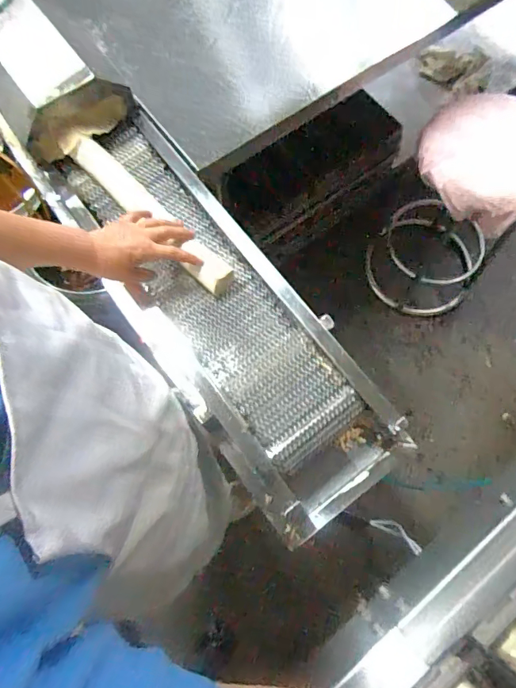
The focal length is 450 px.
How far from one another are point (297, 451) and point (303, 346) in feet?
0.507

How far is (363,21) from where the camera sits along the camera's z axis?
120.8 cm

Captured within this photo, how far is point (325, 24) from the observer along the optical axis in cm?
129.7

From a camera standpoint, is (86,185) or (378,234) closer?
(86,185)

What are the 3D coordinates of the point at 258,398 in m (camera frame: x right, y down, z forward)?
(0.000, 0.081, 0.674)

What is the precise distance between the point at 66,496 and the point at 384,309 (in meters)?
1.377

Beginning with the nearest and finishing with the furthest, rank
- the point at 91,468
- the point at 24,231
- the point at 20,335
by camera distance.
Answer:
1. the point at 20,335
2. the point at 91,468
3. the point at 24,231

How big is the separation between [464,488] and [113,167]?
46.51 inches

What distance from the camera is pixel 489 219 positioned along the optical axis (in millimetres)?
1005

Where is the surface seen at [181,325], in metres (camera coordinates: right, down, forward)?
(-0.119, -0.029, 0.705)

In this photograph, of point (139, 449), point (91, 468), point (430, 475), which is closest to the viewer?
point (91, 468)

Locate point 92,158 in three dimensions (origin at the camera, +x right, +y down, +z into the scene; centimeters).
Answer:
(-28.2, -31.7, 76.5)

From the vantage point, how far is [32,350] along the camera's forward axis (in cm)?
26.9

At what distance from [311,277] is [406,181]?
437 mm

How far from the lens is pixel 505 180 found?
3.255ft

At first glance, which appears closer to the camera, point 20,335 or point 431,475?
point 20,335

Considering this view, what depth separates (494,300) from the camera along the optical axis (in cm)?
154.6

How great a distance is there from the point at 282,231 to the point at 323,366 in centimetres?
100.7

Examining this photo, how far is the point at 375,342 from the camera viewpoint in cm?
146.7

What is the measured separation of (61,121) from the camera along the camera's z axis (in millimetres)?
740

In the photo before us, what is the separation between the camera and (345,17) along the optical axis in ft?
4.080

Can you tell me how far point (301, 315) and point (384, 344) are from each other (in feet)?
2.754

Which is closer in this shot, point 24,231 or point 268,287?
point 24,231
